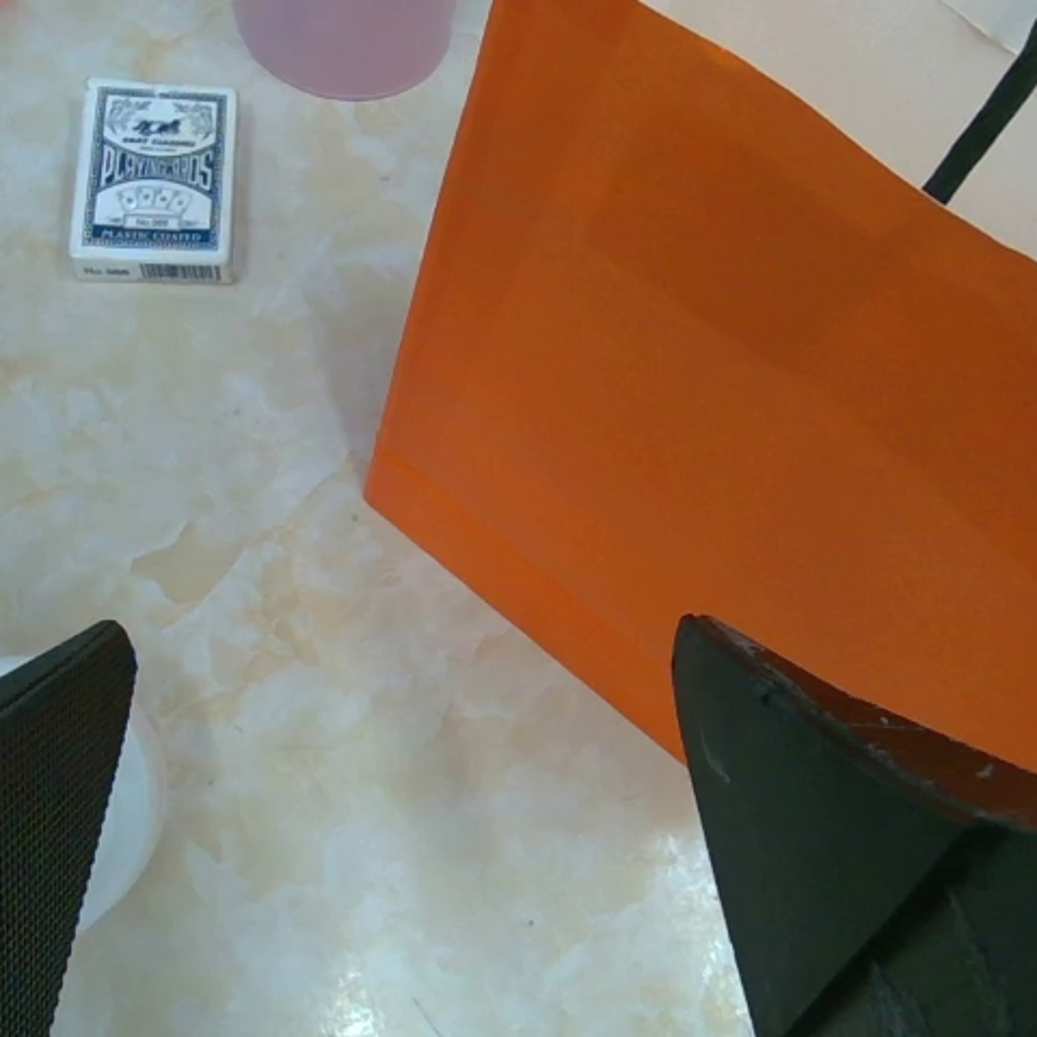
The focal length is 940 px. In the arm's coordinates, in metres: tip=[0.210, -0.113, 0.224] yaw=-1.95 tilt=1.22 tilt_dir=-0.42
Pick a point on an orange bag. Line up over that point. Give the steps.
Orange bag: at (765, 411)
Where the gripper would land: (334, 763)
Error right in the picture ≈ 0.068 m
Error up in the picture ≈ 0.045 m
Picture right, in the arm's axes = (cos(yaw), sin(yaw)) = (cos(-1.95), sin(-1.95)) = (-0.370, -0.929)
Picture up, in the arm's axes = (-sin(yaw), cos(yaw)) = (0.929, -0.370)
Move = error right × picture right + error up × picture up = 0.068 × (-0.370, -0.929) + 0.045 × (0.929, -0.370) = (0.017, -0.080) m
Target = tip + move = (0.210, -0.113) + (0.017, -0.080) = (0.227, -0.193) m
Distance to move = √(0.017² + (-0.080)²) = 0.082 m
Lined up to begin with (within 0.02 m)? 0.082 ≥ 0.02, so no
